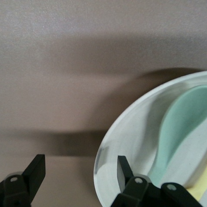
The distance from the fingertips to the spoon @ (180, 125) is 10 centimetres.
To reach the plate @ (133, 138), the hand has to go right.
